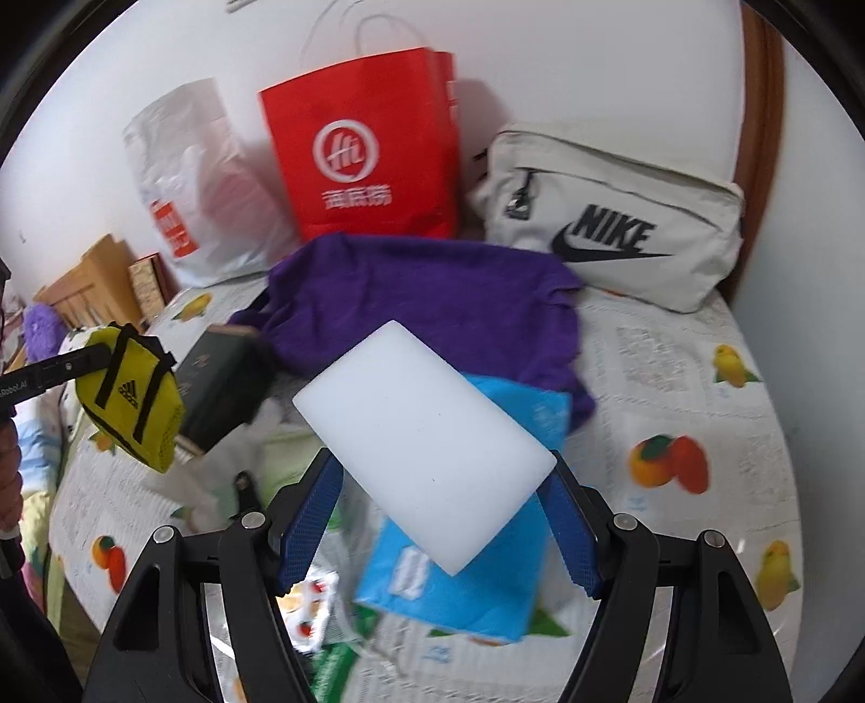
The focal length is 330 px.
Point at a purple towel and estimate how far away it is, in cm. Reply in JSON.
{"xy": [493, 311], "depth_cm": 33.9}
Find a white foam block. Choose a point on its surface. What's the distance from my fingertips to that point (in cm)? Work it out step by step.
Where the fingertips would meet: at (442, 459), depth ≈ 12.9 cm
White foam block: at (443, 459), depth ≈ 9.9 cm
Ahead = object depth - fingertip depth = 9.9 - 12.9 = -3.0 cm
Right of the fingertips ≈ 0.0 cm
Down from the fingertips ≈ -0.8 cm
Distance = sqrt(ahead^2 + right^2 + down^2) = sqrt((-3.0)^2 + 0.0^2 + (-0.8)^2) = 3.1 cm
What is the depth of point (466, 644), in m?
0.15
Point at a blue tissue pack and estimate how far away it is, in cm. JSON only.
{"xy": [487, 601], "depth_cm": 12.9}
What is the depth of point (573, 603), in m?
0.16
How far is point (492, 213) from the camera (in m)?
0.38
